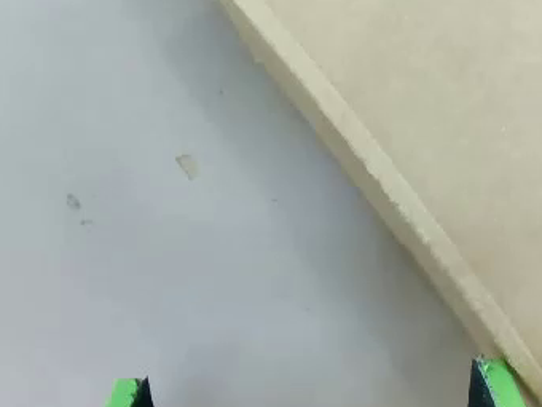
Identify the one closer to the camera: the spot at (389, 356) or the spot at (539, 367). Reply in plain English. The spot at (539, 367) is closest.
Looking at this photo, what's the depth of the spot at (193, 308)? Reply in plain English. Approximately 0.250 meters.
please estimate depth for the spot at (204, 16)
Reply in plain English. Close to 0.267 meters.
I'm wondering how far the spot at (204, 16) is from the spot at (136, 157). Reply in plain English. Around 0.075 meters, point to point.
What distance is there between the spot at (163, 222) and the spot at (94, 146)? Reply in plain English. 0.053 meters
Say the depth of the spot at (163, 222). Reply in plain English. Maybe 0.257 meters.
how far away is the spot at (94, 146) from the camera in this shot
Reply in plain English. The camera is 0.269 meters from the spot at (94, 146).
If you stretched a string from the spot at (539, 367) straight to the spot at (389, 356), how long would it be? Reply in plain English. It comes to 0.107 meters.
